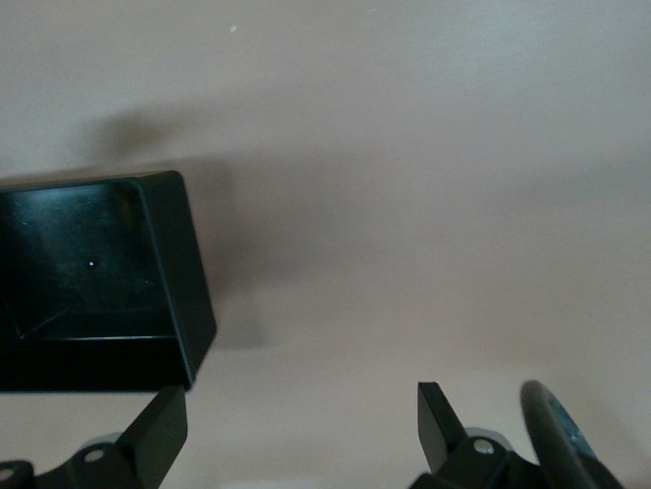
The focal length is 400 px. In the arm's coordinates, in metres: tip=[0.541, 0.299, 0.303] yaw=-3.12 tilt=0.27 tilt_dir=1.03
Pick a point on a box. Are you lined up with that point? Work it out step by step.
Box: at (174, 275)
Spot straight below the gripper: (354, 209)
Offset right in the picture ~ -0.173 m
Offset up in the picture ~ -0.048 m
Picture right, in the arm's axes = (cos(yaw), sin(yaw)) = (cos(-3.12), sin(-3.12)) = (-1.000, -0.022)
Picture up, in the arm's axes = (-sin(yaw), cos(yaw)) = (0.022, -1.000)
Move = offset right * picture right + offset up * picture up = -0.173 * (-1.000, -0.022) + (-0.048) * (0.022, -1.000) = (0.172, 0.052) m
Target = tip + move = (0.541, 0.299) + (0.172, 0.052) = (0.713, 0.351) m
Length of the move = sqrt(0.172**2 + 0.052**2) = 0.180 m
Lined up (within 0.02 m)? 0.180 >= 0.02, so no
